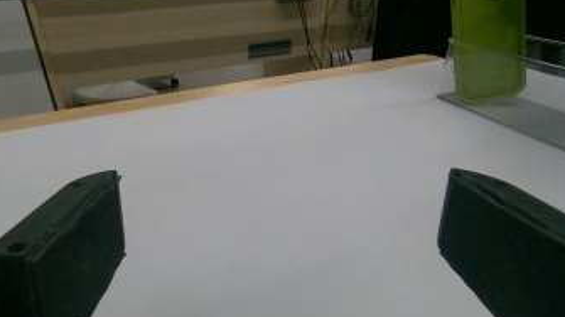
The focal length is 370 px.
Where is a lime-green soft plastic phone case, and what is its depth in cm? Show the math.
Pixel: (488, 9)
Edges: (452, 32), (524, 30)
Span in the image = √((524 − 452)² + (32 − 30)²) = 72 px
Real span ≈ 8.3 cm
Distance = focal length × real span / span in the image = 370 × 8.3 / 72 = 42.7 cm
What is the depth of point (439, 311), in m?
0.198
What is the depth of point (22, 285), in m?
0.060
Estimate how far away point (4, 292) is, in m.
0.061
